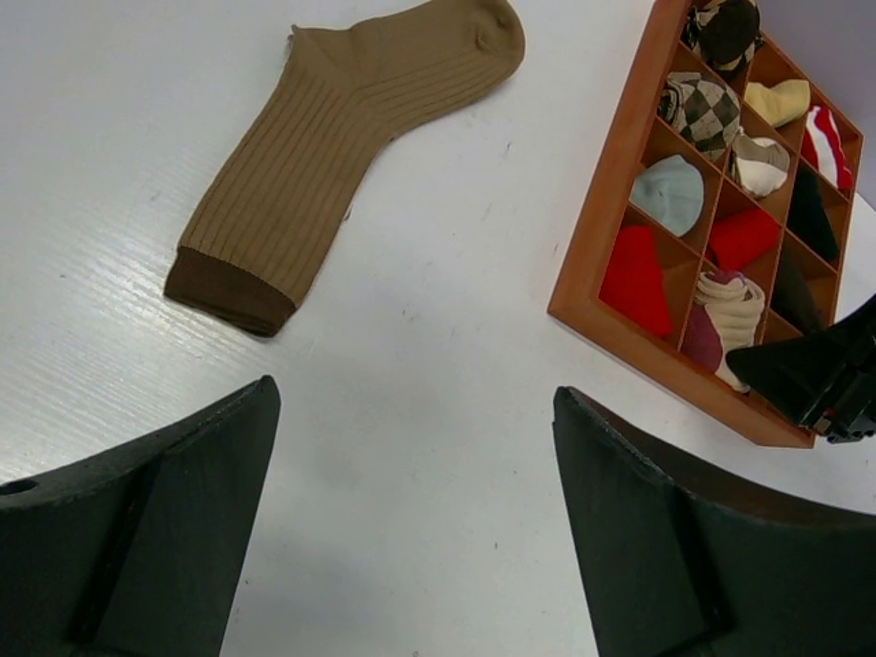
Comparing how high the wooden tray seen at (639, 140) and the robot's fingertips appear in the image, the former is higher.
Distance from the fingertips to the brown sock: 282 mm.
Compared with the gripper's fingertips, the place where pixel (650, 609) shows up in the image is lower.
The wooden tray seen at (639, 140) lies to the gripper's right.
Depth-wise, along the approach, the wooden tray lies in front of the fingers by 297 mm.
